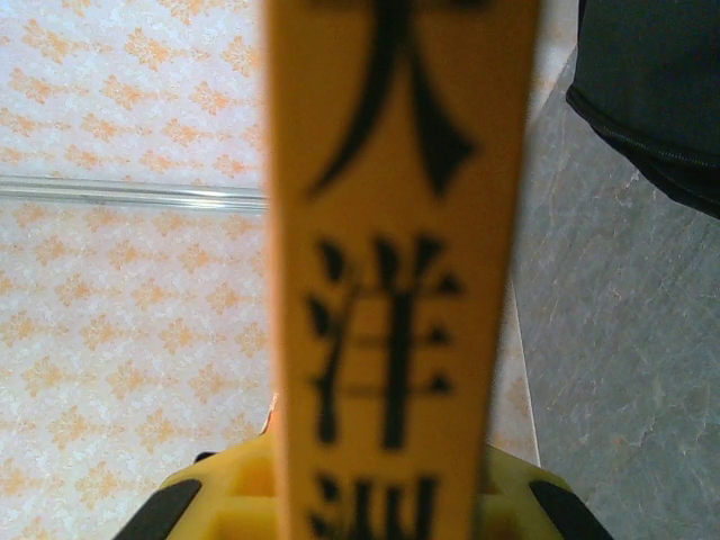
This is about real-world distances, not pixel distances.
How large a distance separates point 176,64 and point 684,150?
582 mm

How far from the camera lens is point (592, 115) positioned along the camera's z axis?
27.0 centimetres

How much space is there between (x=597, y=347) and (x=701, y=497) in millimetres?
158

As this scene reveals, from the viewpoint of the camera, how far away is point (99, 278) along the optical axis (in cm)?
73.4

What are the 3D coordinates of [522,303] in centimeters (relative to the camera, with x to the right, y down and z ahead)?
(23.0, 5.4, 63.9)

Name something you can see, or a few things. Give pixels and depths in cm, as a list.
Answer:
- backpack (653,91): 23.2 cm

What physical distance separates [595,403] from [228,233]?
2.046 ft

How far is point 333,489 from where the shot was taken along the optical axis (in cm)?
4.9

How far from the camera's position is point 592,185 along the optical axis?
1.547ft

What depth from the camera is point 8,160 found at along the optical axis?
742mm

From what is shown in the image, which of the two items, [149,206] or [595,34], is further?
[149,206]

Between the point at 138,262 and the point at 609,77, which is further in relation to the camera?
the point at 138,262

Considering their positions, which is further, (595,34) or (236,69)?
(236,69)

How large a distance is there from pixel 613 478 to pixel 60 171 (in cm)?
92.6

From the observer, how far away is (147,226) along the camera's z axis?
785 millimetres

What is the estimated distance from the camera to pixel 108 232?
0.775m

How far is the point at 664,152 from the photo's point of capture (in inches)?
9.11

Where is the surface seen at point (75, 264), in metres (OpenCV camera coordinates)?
(-0.491, -0.002, 0.742)
